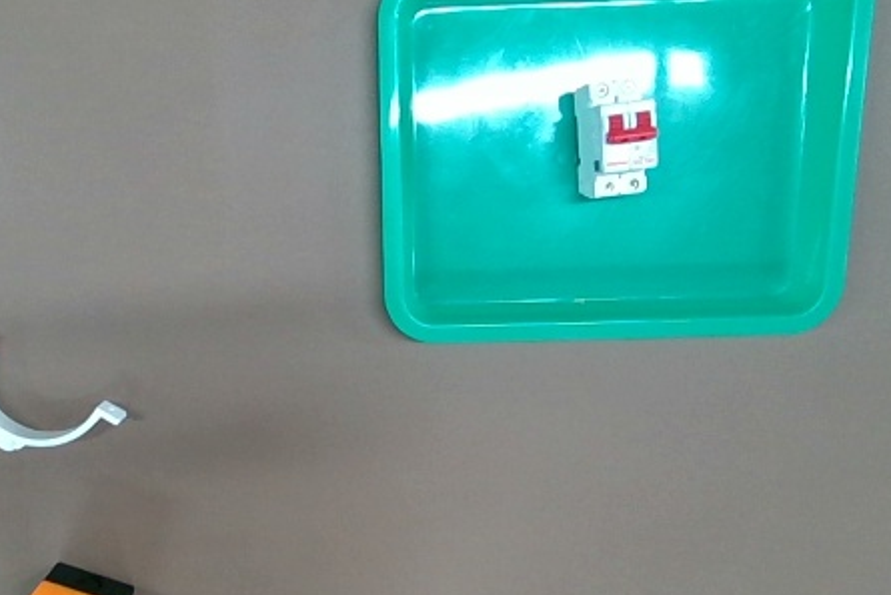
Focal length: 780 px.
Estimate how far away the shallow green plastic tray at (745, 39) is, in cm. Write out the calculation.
Actual size ≈ 33.2 cm
Edges: (383, 151), (857, 137)
Apparent size = √((857 - 383)² + (151 - 137)²) = 474 px
Distance from the camera = focal length × actual size / apparent size = 780 × 33.2 / 474 = 54.6 cm
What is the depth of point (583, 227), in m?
0.581
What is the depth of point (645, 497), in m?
0.625
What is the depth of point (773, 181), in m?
0.568
